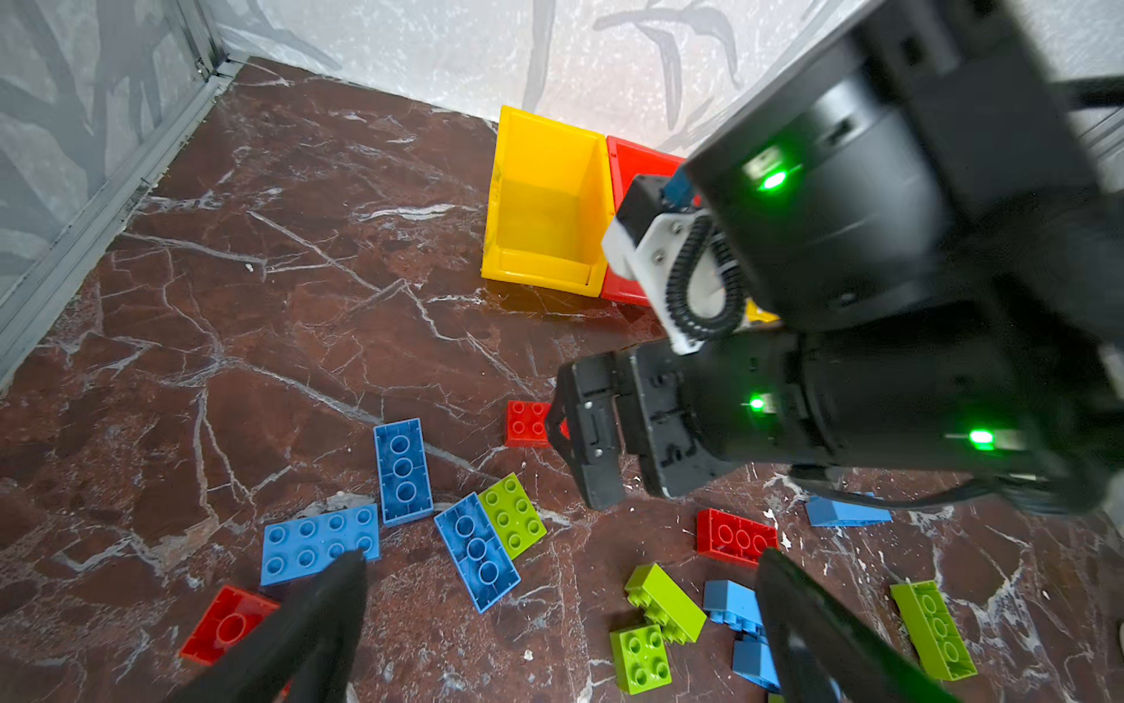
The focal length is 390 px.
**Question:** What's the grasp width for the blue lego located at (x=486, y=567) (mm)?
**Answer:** roughly 31 millimeters

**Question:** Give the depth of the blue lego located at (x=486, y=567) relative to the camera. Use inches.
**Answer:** Depth: 10.5 inches.

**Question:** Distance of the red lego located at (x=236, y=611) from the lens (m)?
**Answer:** 0.221 meters, roughly.

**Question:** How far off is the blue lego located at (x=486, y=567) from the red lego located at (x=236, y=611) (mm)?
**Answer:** approx 140 millimeters

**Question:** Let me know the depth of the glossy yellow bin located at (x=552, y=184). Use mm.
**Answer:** Roughly 491 millimeters.

